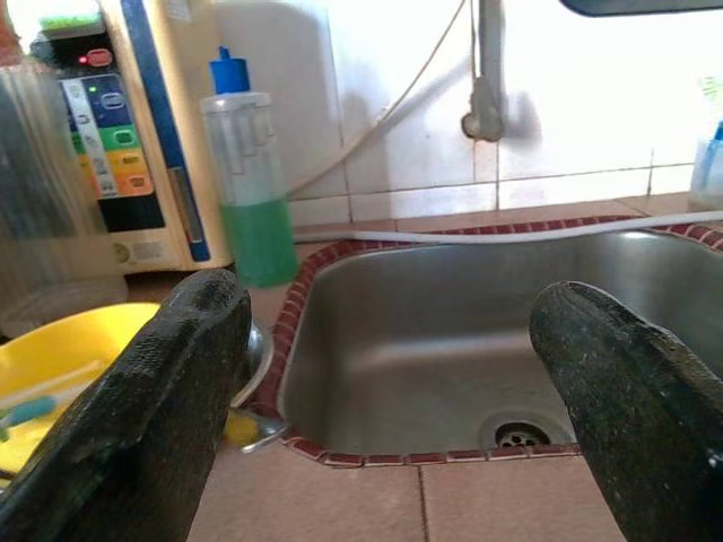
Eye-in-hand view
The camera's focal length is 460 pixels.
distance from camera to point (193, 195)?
0.389 m.
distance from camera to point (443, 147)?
0.541 m.
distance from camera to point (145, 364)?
0.065 m.
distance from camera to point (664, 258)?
0.460 m.
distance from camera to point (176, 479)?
0.068 m.
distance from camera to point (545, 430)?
0.434 m.
